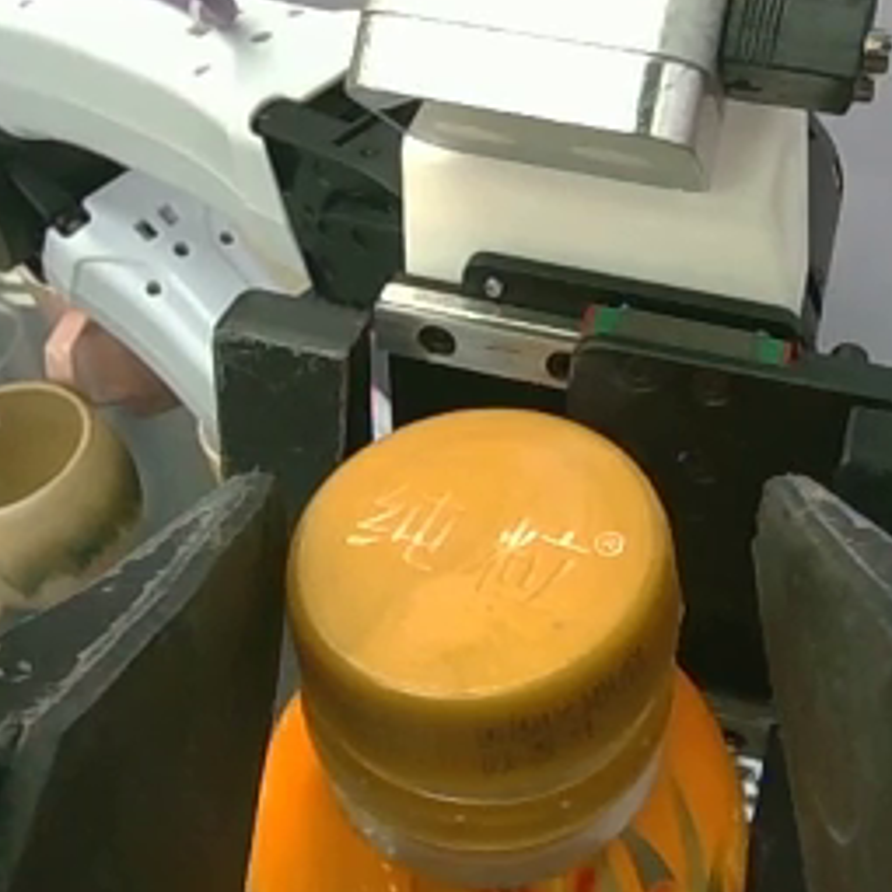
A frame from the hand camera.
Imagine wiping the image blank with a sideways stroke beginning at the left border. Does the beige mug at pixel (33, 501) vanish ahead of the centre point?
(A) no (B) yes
(B)
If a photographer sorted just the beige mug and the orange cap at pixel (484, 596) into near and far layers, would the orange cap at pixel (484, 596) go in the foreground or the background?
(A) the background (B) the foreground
(B)
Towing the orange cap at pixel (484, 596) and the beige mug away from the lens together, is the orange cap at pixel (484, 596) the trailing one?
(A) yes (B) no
(A)
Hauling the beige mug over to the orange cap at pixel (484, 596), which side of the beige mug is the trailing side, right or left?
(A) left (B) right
(A)
